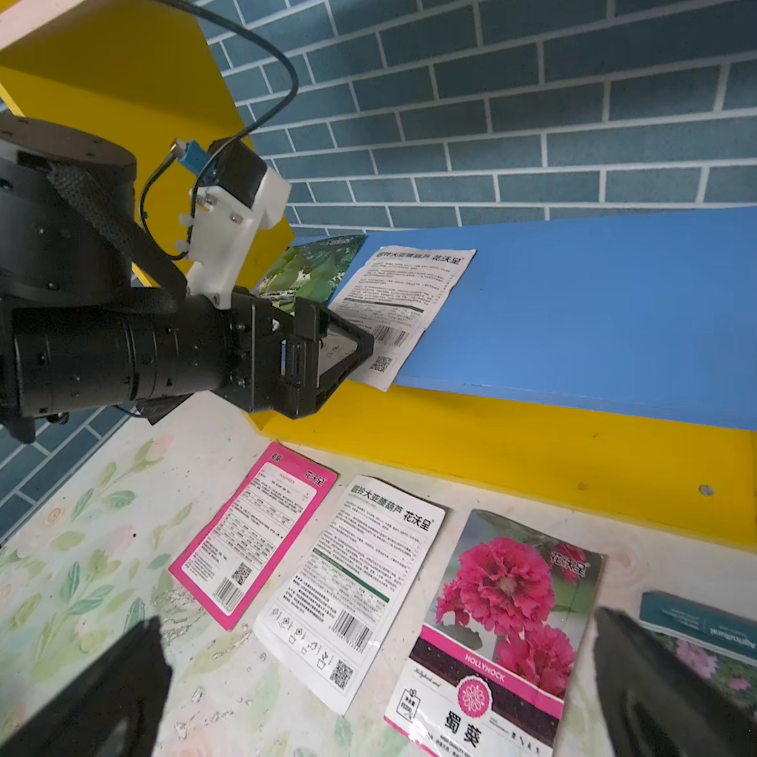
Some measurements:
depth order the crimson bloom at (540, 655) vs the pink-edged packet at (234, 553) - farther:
The pink-edged packet.
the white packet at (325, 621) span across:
10 centimetres.
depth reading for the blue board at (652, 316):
31 centimetres.
